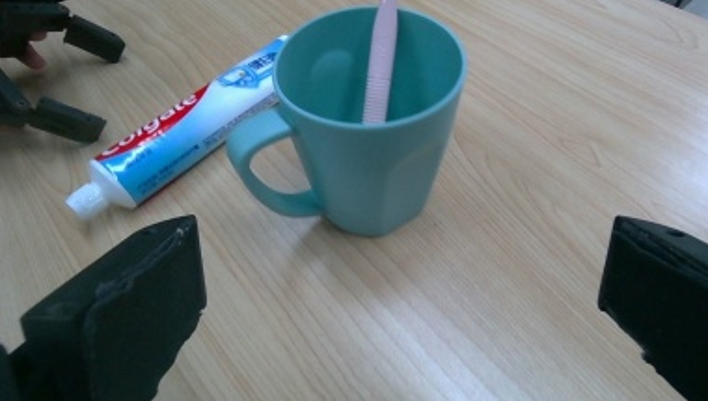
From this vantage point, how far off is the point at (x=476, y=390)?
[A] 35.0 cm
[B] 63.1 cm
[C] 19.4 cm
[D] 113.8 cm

C

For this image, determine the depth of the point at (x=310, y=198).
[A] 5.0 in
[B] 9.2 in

B

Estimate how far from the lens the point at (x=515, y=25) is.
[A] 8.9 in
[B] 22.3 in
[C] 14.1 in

C

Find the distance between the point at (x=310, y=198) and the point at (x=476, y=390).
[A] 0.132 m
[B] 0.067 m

A

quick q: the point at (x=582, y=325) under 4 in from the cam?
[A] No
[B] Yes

A

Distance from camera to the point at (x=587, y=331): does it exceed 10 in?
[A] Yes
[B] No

B

